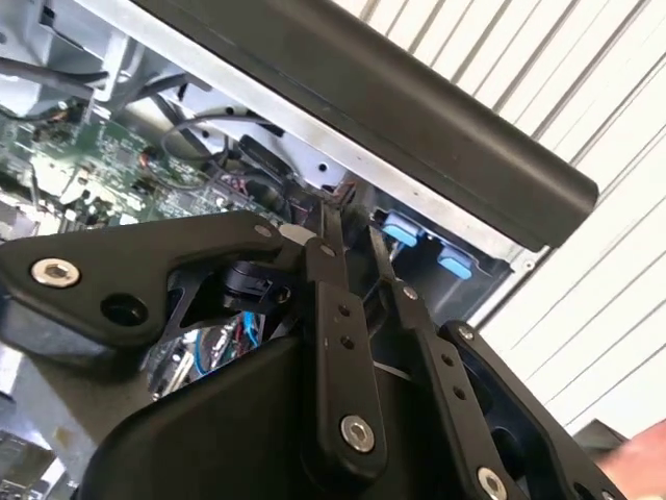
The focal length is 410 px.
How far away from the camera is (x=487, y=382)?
107mm

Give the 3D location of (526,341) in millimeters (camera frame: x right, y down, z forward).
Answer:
(189, 90, 398)

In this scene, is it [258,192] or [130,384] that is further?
[258,192]

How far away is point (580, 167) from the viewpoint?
32.6cm

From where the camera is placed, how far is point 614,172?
12.78 inches

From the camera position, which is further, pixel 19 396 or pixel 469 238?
pixel 469 238

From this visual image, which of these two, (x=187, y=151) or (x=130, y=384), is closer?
(x=130, y=384)

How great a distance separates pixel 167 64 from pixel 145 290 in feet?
0.590

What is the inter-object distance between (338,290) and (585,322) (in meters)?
0.371

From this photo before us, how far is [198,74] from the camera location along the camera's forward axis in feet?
0.521

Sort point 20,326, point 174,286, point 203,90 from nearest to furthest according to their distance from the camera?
point 20,326 → point 174,286 → point 203,90

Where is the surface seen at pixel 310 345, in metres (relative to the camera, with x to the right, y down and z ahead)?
(-0.004, 0.020, 0.085)

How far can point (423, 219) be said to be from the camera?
0.622 feet

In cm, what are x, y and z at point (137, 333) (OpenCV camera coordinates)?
(-3.2, 1.4, 6.7)

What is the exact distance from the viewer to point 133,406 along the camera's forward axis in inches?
2.57

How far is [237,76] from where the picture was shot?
0.158m

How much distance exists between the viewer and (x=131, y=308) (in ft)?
0.241

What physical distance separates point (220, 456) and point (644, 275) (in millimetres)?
419

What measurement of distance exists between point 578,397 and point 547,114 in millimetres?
295

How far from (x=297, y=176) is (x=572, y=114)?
0.223m

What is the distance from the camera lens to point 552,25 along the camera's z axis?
11.44 inches

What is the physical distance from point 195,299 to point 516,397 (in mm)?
84

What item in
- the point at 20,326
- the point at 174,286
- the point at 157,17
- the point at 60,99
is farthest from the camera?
the point at 60,99
